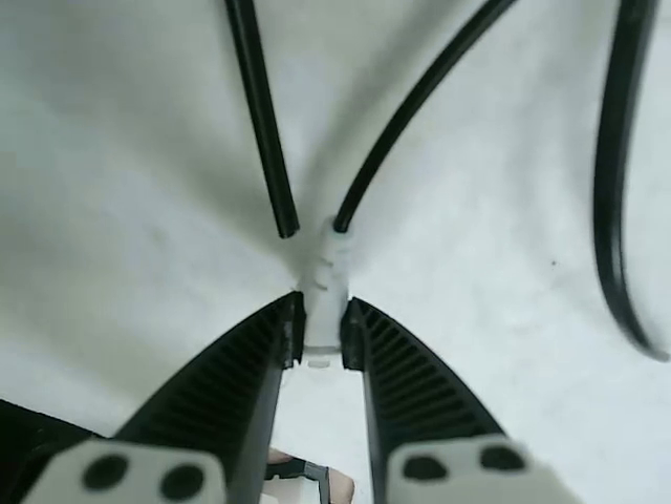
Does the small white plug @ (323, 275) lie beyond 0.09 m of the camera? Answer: Yes
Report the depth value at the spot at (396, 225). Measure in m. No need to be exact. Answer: 0.12 m
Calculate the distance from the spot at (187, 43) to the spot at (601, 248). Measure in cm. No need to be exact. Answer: 9 cm
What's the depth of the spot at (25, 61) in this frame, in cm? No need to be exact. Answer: 10 cm
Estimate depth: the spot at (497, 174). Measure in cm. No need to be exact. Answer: 10 cm
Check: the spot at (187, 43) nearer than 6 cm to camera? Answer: No
